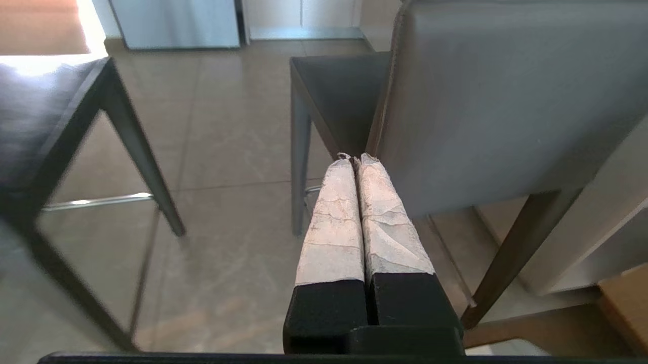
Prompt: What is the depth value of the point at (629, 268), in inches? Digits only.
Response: 31.6

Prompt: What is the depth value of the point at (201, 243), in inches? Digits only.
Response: 38.5

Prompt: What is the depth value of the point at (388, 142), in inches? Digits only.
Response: 12.7

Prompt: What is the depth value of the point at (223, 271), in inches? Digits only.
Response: 36.3

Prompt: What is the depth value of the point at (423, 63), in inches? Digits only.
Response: 10.5

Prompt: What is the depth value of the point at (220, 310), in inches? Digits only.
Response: 33.2

